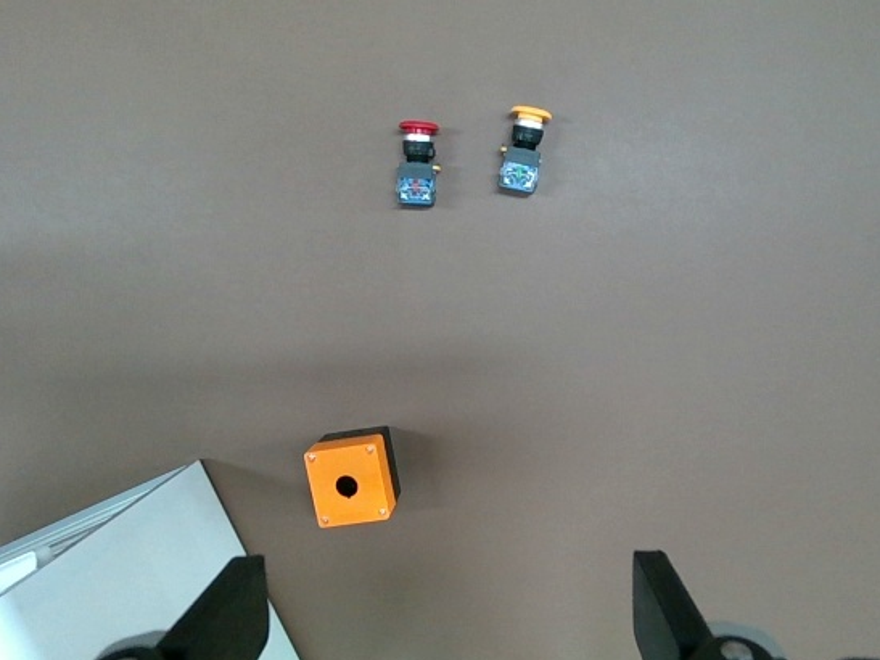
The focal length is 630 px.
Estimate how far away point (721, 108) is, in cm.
59.4
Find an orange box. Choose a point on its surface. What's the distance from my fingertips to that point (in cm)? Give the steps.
Where the fingertips would meet: at (450, 564), depth ≈ 16.4 cm
Orange box: at (353, 472), depth ≈ 60.3 cm
Forward = object depth - fingertip depth = 60.3 - 16.4 = 43.9 cm
Right of the fingertips ≈ -12.3 cm
Down from the fingertips ≈ 7.1 cm
Distance = √(forward² + right² + down²) = √(43.9² + (-12.3)² + 7.1²) = 46.1 cm
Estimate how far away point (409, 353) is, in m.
0.65
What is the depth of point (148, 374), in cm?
66.2
